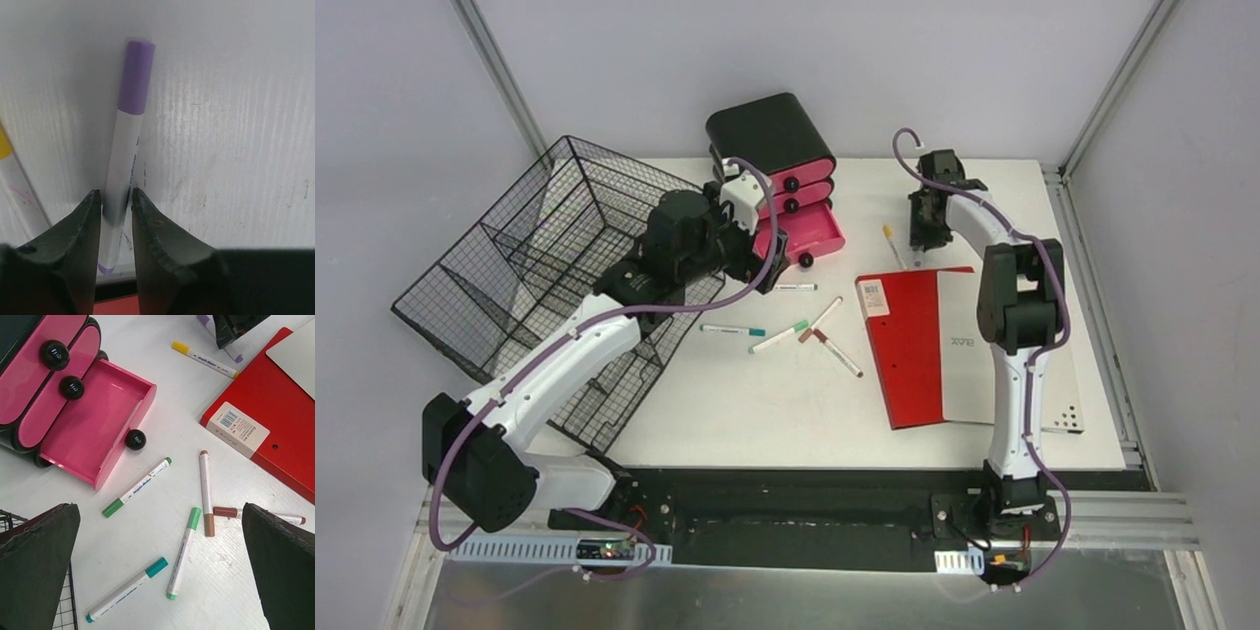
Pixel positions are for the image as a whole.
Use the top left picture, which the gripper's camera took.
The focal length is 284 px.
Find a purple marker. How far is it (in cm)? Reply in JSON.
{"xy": [130, 125], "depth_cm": 13.5}
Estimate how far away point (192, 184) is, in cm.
14.9
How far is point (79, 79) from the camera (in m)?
0.131
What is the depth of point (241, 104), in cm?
13.4
